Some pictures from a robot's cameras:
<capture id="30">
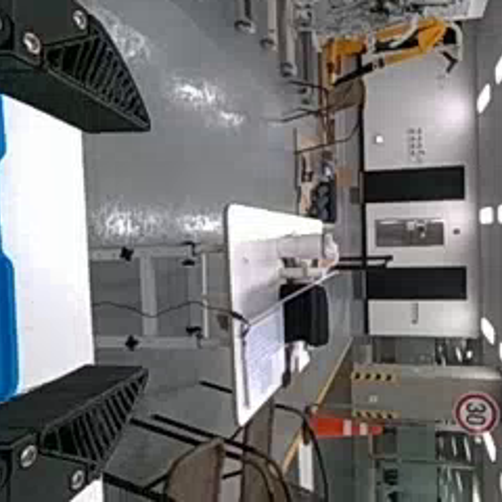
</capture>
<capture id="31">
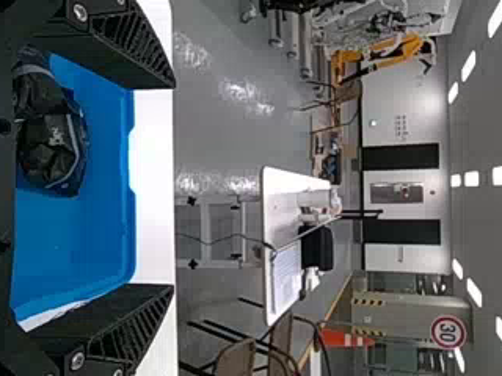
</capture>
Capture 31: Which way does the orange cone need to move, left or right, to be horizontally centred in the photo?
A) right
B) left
B) left
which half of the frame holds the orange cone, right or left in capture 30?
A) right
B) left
A) right
